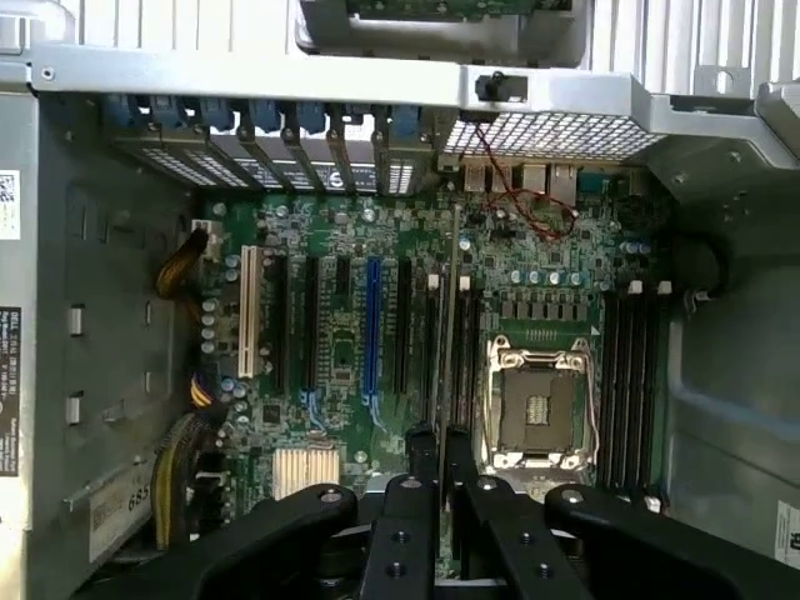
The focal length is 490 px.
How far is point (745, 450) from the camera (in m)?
0.270
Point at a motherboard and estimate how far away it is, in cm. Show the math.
Position in the image: (363, 319)
Edge pixels: (200, 358), (636, 328)
Span in pixels = √((636 − 200)² + (358 − 328)²) = 437 px
Real span ≈ 29.9 cm
Depth = focal length × real span / span in pixels = 490 × 29.9 / 437 = 33.5 cm
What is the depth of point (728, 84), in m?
0.204
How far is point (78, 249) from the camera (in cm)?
20.8
